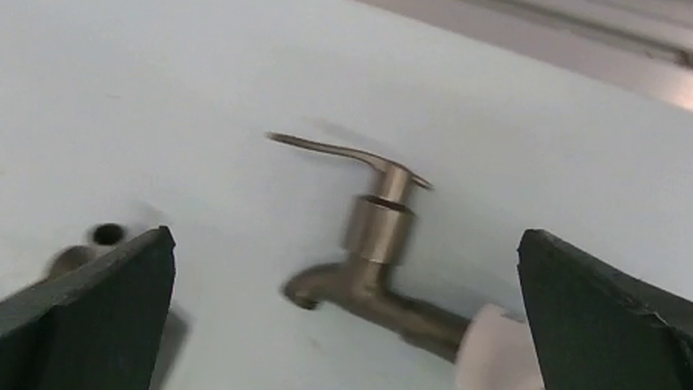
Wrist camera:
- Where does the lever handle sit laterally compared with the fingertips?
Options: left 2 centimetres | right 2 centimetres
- right 2 centimetres
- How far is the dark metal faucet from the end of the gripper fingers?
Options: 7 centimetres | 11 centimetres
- 11 centimetres
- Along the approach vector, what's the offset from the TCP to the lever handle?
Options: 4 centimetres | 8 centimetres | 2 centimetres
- 8 centimetres
